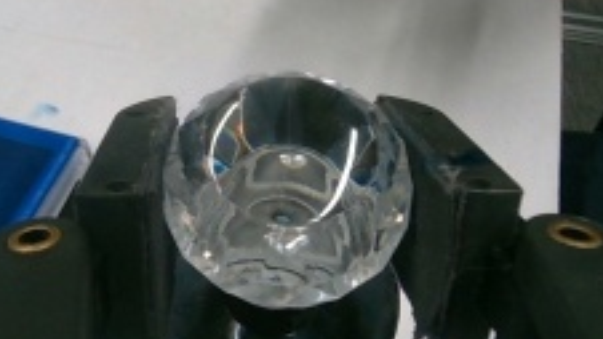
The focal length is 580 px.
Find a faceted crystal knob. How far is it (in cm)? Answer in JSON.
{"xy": [262, 241], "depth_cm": 9.3}
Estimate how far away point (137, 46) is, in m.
0.294
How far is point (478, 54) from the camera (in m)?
0.279
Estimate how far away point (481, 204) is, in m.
0.080
